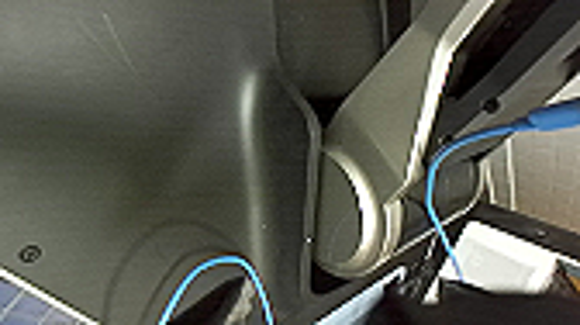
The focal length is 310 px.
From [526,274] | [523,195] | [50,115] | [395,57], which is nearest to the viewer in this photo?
[50,115]

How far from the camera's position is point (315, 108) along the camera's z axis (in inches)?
12.60

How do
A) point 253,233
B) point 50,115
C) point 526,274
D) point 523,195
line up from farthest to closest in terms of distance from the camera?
point 523,195 → point 526,274 → point 253,233 → point 50,115

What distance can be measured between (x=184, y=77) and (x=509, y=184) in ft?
5.937

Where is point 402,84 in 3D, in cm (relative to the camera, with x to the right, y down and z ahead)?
(7.4, -5.4, 19.5)

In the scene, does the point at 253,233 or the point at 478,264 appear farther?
the point at 478,264

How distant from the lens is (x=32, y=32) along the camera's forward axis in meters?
0.154

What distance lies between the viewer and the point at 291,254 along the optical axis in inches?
10.27

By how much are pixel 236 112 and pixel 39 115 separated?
0.116 metres

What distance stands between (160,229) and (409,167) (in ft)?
0.559

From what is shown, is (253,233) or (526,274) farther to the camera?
(526,274)

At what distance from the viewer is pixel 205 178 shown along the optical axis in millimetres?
224

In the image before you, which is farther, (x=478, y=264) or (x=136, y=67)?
(x=478, y=264)

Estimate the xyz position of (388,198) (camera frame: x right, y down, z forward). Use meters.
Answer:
(0.070, 0.019, 0.210)

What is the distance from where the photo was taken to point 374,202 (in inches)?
8.46

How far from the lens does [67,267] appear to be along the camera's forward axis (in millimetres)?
181

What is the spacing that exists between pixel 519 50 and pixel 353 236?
150 mm

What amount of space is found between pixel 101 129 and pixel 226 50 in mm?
96

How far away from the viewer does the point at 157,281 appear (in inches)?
8.48

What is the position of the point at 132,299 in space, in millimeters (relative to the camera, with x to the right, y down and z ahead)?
(-103, 86, 207)

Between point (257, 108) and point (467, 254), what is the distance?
2.919ft

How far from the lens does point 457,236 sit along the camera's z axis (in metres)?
0.912

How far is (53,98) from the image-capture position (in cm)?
16.3
